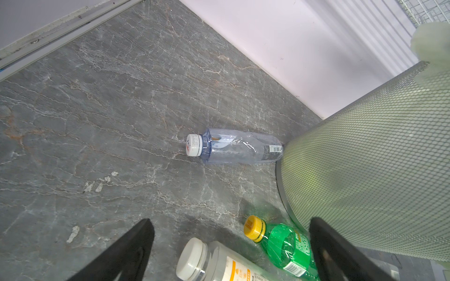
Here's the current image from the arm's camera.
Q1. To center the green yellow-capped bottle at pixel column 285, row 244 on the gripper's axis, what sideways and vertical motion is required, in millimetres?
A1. Shift 85 millimetres to the right and 146 millimetres down.

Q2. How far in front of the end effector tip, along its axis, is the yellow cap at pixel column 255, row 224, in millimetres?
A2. Roughly 92 millimetres.

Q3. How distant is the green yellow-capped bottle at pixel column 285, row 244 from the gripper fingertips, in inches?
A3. 7.4 inches away.

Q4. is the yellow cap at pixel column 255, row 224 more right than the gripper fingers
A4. yes

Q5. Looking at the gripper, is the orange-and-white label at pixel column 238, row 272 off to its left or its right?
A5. Right.

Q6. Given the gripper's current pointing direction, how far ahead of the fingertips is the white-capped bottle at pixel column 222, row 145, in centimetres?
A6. Still 15.5 centimetres.

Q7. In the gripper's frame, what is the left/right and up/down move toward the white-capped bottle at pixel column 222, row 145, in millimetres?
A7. The in-plane displacement from the gripper axis to the white-capped bottle at pixel column 222, row 145 amounts to 5 millimetres to the left and 32 millimetres down.

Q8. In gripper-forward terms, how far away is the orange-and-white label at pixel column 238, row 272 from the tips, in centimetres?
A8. Roughly 3.9 centimetres ahead of the tips.

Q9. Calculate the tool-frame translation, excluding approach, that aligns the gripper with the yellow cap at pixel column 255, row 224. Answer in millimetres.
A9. Aligning the claw with the yellow cap at pixel column 255, row 224 in the gripper's frame takes 42 millimetres to the right and 122 millimetres down.

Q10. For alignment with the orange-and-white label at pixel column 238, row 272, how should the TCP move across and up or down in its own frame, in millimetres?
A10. To center the orange-and-white label at pixel column 238, row 272 on the tool axis, the gripper moves 13 millimetres to the right and 129 millimetres down.

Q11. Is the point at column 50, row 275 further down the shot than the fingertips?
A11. Yes.

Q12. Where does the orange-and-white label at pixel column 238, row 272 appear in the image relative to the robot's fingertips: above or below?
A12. In the image, the orange-and-white label at pixel column 238, row 272 is below the robot's fingertips.

